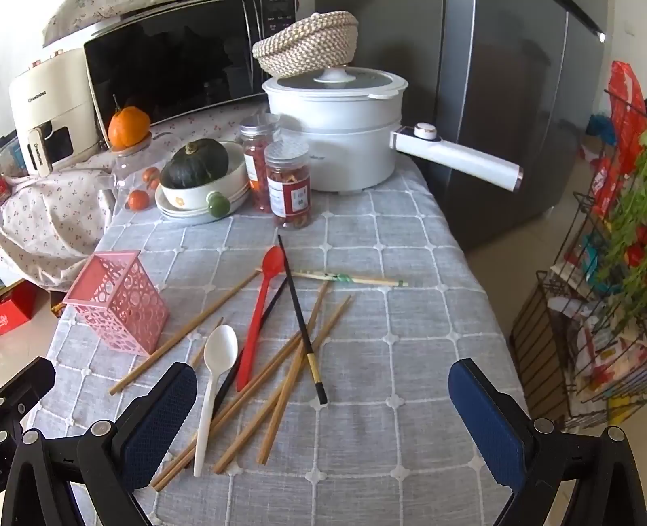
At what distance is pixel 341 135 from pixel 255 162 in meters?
0.128

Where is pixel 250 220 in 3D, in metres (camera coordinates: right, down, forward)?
(-0.115, -0.080, 0.446)

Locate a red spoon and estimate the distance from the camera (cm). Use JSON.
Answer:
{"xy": [258, 311], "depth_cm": 31.7}

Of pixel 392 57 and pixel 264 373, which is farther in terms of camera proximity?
pixel 392 57

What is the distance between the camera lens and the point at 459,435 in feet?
0.734

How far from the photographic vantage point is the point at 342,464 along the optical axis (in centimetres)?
21.6

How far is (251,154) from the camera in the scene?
1.265 ft

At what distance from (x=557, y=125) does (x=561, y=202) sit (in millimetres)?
697

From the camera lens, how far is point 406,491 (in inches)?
7.61

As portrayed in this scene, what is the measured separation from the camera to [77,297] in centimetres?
23.5

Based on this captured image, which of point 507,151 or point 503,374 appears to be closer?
point 503,374

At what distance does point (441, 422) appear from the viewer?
0.236 metres

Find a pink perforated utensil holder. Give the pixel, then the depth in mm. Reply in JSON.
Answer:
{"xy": [118, 300], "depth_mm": 234}

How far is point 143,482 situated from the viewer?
0.058m

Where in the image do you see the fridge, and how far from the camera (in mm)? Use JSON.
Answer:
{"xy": [517, 101], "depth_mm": 491}

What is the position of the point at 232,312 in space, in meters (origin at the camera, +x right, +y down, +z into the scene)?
(-0.108, 0.048, 0.334)

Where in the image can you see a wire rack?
[598,304]

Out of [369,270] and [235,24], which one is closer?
[369,270]

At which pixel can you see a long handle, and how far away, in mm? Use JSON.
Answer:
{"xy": [465, 158], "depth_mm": 384}

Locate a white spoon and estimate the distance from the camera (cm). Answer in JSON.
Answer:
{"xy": [212, 384], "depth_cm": 26.2}

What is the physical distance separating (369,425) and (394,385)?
4.7 centimetres

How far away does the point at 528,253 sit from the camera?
857 millimetres

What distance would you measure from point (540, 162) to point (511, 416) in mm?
1007
